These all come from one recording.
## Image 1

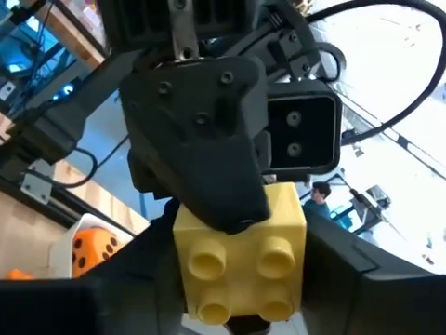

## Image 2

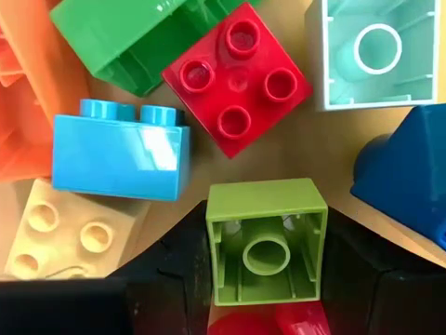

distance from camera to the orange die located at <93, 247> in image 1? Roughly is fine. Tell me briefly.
Roughly 18 inches from the viewpoint.

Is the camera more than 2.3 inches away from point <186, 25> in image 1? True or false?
true

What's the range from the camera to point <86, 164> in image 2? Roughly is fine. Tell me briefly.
Somewhere near 3 inches.

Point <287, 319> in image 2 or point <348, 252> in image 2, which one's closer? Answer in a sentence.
That would be point <348, 252> in image 2.

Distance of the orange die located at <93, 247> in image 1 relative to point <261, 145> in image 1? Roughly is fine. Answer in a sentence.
I'd say 15 inches.

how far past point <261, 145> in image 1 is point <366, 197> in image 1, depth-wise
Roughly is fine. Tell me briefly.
152 inches, approximately.

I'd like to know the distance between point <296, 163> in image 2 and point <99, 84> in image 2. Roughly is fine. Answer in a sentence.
My estimate is 3 inches.

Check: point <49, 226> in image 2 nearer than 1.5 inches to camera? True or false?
false

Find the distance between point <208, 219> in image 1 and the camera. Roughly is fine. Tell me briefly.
Somewhere near 3 inches.

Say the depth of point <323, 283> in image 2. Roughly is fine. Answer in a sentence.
It's 3 inches away.

